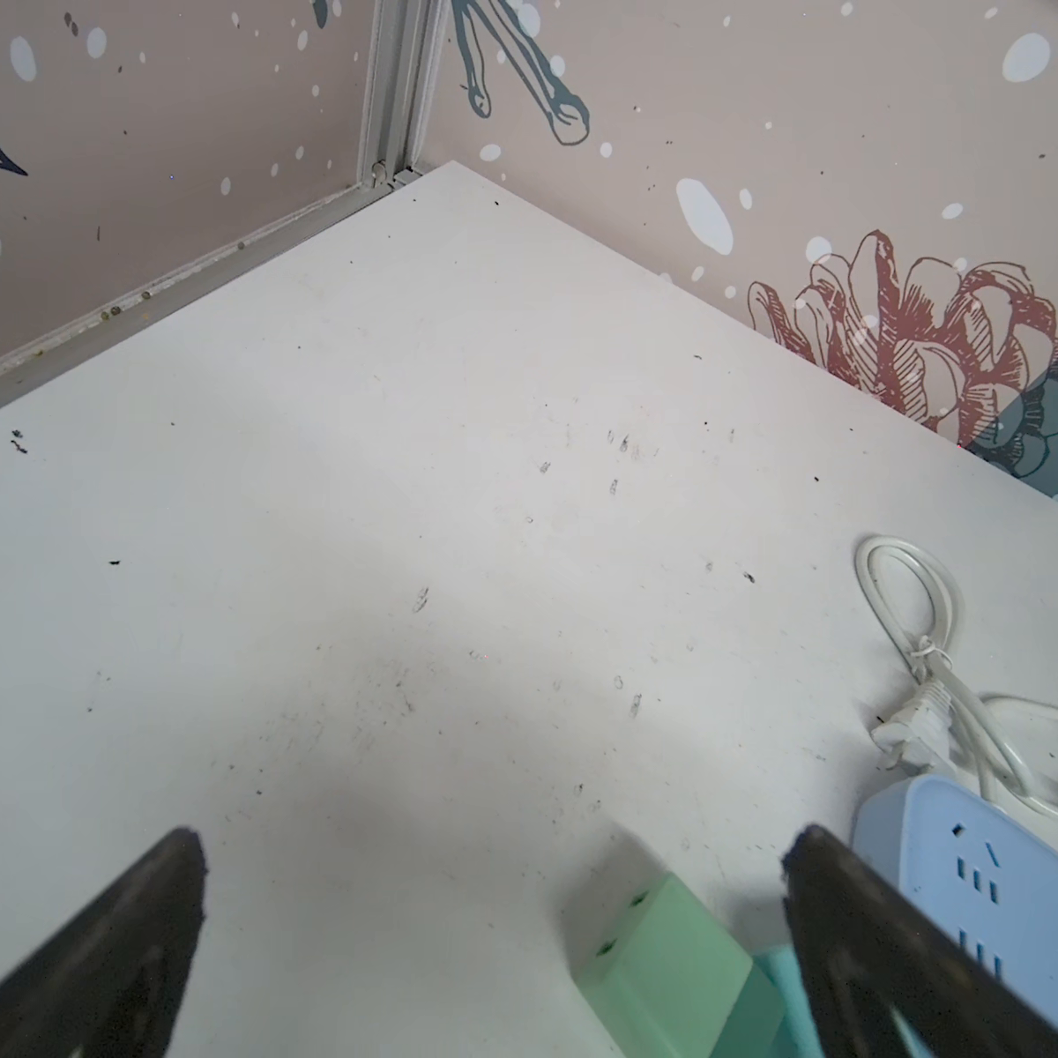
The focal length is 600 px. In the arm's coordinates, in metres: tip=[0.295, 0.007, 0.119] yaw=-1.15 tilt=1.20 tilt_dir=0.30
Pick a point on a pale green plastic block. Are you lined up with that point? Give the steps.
Pale green plastic block: pixel (681, 997)
Going straight down, the gripper lands at: (370, 956)
Error right in the image: about 0.084 m
Error up in the image: about -0.010 m
Image right, in the arm's axes = (cos(yaw), sin(yaw)) = (cos(-1.15), sin(-1.15)) = (0.408, -0.913)
Image up, in the arm's axes = (-sin(yaw), cos(yaw)) = (0.913, 0.408)
Move = error right * image right + error up * image up = 0.084 * (0.408, -0.913) + (-0.010) * (0.913, 0.408) = (0.025, -0.081) m
Goal = tip + move = (0.295, 0.007) + (0.025, -0.081) = (0.320, -0.074) m
Distance to move = sqrt(0.025^2 + (-0.081)^2) = 0.085 m
Lined up (within 0.02 m)? 0.085 >= 0.02, so no
